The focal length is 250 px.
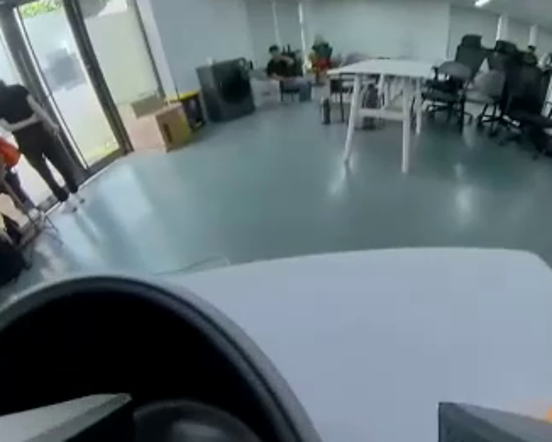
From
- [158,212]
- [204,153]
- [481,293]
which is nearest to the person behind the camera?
[481,293]

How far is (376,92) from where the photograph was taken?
2.623m

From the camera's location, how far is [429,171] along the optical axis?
1948mm

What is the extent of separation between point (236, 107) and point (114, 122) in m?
1.729

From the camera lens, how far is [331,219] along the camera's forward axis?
1.579 meters

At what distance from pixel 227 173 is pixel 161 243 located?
93.5cm

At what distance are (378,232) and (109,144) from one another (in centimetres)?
359.8

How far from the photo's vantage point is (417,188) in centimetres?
175.5

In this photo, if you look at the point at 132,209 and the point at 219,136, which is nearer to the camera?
the point at 132,209

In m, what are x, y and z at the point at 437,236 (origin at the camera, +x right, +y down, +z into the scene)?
(0.944, 0.055, 1.350)

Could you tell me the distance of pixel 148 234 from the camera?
5.716 feet

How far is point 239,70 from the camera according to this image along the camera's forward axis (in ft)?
12.219

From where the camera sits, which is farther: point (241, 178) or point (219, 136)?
point (219, 136)

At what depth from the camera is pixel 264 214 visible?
5.629 feet

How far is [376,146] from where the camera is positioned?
2418 millimetres

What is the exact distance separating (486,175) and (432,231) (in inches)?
43.54

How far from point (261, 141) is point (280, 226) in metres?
1.571

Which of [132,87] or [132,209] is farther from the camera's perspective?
[132,87]

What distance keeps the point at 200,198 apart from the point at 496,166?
2662mm

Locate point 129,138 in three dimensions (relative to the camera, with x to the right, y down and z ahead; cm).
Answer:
(-204.5, -124.0, 340.4)

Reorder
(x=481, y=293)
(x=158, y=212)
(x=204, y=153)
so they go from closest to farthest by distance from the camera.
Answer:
(x=481, y=293) → (x=158, y=212) → (x=204, y=153)

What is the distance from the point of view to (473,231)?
52.83 inches

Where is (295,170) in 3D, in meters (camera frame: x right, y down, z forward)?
(0.160, -0.428, 2.170)
